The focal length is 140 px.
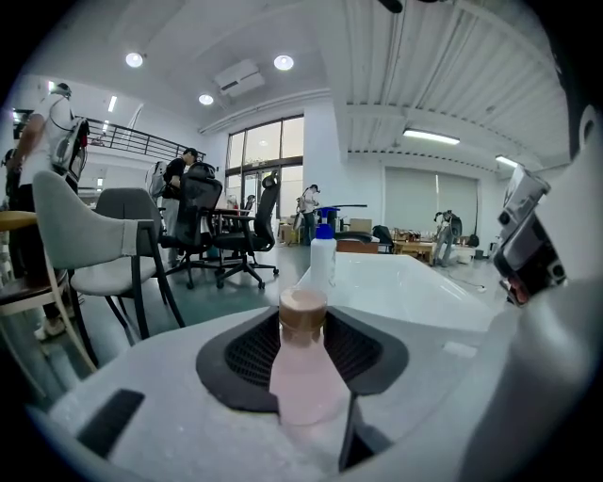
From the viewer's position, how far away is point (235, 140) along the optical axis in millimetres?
5054

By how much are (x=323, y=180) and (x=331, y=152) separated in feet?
3.001

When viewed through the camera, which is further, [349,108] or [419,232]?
[419,232]

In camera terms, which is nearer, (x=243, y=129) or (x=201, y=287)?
(x=201, y=287)

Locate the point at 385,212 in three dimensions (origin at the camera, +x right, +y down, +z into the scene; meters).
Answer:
(2.419, -0.735, 3.716)

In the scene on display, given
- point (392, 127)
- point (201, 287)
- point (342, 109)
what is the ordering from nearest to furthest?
point (201, 287) → point (342, 109) → point (392, 127)

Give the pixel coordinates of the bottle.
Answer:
(304,368)

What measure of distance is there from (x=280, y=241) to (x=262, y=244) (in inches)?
97.40

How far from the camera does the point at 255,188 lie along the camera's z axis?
4.945 metres

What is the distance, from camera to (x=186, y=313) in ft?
2.591

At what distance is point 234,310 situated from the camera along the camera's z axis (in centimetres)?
91.9

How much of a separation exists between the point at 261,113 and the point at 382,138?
4252 mm

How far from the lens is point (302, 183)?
4194mm

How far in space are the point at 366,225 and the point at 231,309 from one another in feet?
12.584

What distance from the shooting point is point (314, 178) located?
408.4 centimetres

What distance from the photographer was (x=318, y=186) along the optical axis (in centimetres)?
408.4

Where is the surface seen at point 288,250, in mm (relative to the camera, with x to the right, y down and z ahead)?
(-265, 267, 2850)

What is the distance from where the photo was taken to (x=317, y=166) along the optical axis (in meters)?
4.014
